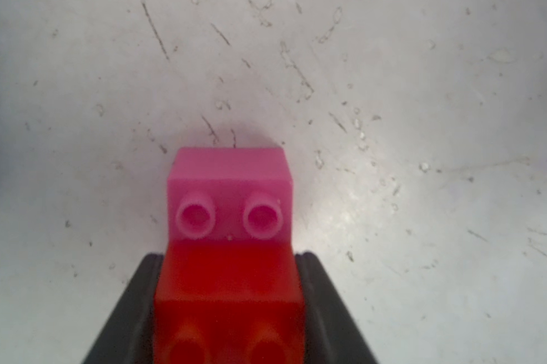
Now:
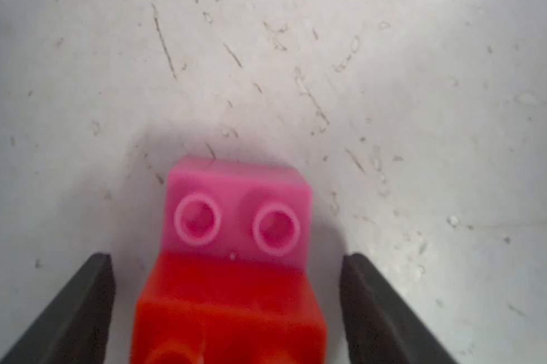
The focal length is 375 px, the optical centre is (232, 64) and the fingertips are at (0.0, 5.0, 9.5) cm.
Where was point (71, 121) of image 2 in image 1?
[77, 105]
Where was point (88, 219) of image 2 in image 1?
[104, 185]
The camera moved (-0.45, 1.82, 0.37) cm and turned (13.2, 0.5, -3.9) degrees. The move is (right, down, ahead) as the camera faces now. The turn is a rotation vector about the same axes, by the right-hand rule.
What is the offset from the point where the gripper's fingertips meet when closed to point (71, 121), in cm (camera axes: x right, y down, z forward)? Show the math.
Same point in image 1: (77, 105)
Lens distortion: small
Without the rotation = (77, 105) rotated by (-13.2, -0.5, 3.9) degrees = (60, 185)
Disparity in y = 185 - 121 = 64 px
Pixels from centre = 185 - 64 = 121 px
Depth = (focal length · move down - pixels from centre · move ahead) / disparity = (375 · 1.82 - 121 · 0.37) / 64 = (682.5 - 44.77) / 64 = 637.73 / 64 = 10.0 cm
Right of the camera = (x - centre x) · depth / focal length = (71 - 232) · 10.0 / 375 = -4.3 cm
Down from the camera = (y - centre y) · depth / focal length = (121 - 64) · 10.0 / 375 = 1.5 cm
From the fingertips = (right, down, depth) - fingertips = (-4.3, 1.5, 10.0) - (0.0, 5.0, 9.5) = (-4.3, -3.5, 0.5) cm
If I closed now, would that point be between the fingertips? no
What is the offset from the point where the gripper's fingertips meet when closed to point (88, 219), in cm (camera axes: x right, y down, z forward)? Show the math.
Same point in image 1: (104, 185)
Lens distortion: small
Without the rotation = (104, 185) rotated by (-13.2, -0.5, 3.9) degrees = (74, 280)
Disparity in y = 280 - 219 = 61 px
Pixels from centre = 280 - 64 = 216 px
Depth = (focal length · move down - pixels from centre · move ahead) / disparity = (375 · 1.82 - 216 · 0.37) / 61 = (682.5 - 79.92) / 61 = 602.58 / 61 = 9.9 cm
Right of the camera ≈ -3.8 cm
Down from the camera ≈ 3.8 cm
From the fingertips = (right, down, depth) - fingertips = (-3.8, 3.8, 9.9) - (0.0, 5.0, 9.5) = (-3.8, -1.2, 0.4) cm
If I closed now, would that point be between the fingertips? maybe
